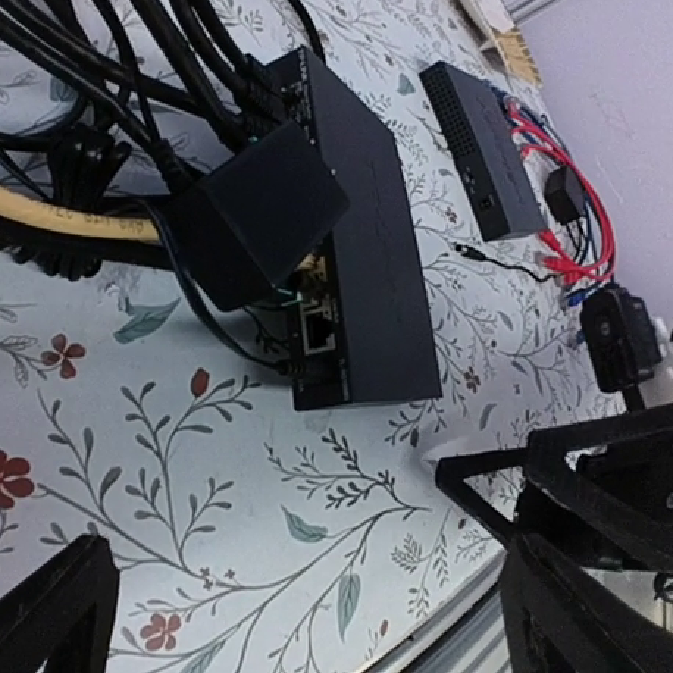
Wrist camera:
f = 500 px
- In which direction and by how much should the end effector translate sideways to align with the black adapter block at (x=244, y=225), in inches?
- left: 0.6 in
